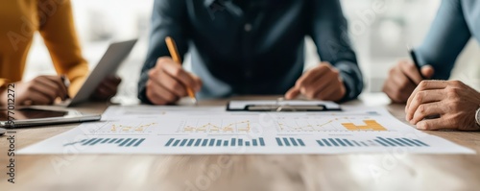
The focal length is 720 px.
Is the yellow pencil located at (179,60) nearer than 2.8 metres to the camera or not?
(1) No
(2) Yes
=> (2)
need distance the yellow pencil located at (179,60) to the tablet device located at (102,70)
(1) 0.16 metres
(2) 0.27 metres
(3) 0.48 metres
(4) 0.09 metres
=> (1)
Compute the depth of the large paper document located at (242,132) in camera coordinates.
(1) 0.30 metres
(2) 1.05 metres
(3) 0.56 metres
=> (2)
